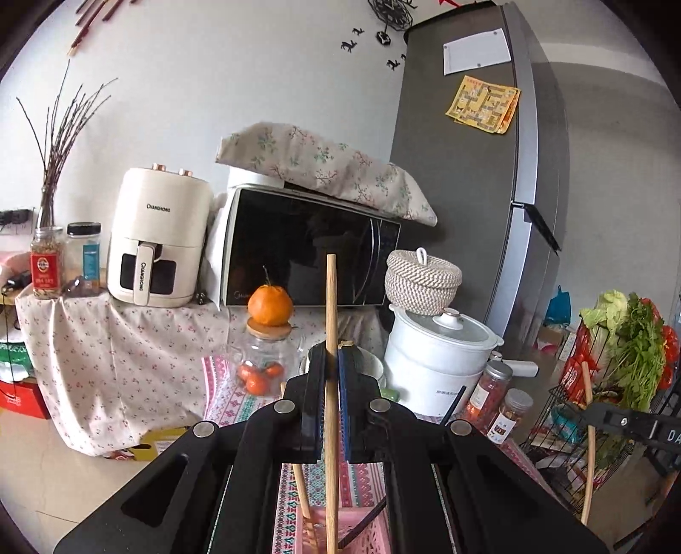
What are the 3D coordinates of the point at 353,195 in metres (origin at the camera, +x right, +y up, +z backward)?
(0.049, 0.218, -0.590)

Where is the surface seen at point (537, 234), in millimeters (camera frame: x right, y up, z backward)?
(632, 164, -614)

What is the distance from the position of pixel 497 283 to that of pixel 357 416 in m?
0.735

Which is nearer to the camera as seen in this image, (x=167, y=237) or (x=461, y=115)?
(x=167, y=237)

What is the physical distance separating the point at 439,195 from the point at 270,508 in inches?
36.73

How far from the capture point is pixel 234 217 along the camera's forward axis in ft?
1.550

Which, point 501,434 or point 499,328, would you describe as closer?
point 501,434

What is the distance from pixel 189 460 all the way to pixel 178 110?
2.965 feet

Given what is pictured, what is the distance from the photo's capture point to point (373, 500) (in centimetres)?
26.6

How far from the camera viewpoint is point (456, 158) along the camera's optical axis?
739mm

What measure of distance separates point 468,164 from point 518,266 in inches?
14.55

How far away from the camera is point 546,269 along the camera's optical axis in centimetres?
84.3

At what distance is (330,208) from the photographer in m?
0.583

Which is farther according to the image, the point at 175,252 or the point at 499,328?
the point at 499,328

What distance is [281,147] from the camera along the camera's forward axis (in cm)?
45.3

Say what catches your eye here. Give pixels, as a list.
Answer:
- wire rack (558, 426)
- pink basket (378, 536)

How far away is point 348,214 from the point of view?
61.7 centimetres

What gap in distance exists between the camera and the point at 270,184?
0.486 metres
